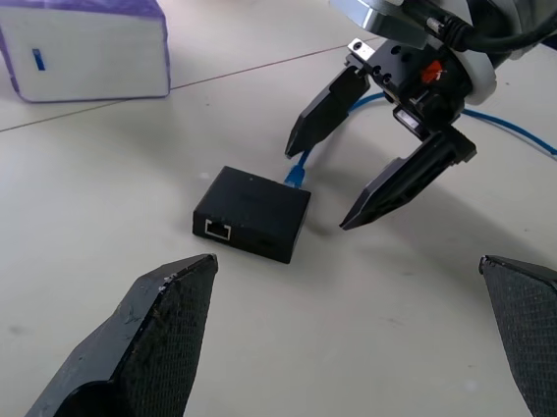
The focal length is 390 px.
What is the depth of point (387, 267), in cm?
21.9
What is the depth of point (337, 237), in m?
0.229
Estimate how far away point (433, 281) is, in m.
0.220
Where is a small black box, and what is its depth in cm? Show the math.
Pixel: (251, 213)
Endpoints: (203, 198), (300, 228)
Apparent span = sqrt((300 - 203)^2 + (228 - 198)^2) = 102 px
Real span ≈ 5.4 cm
Depth = focal length * real span / apparent span = 390 * 5.4 / 102 = 20.6 cm
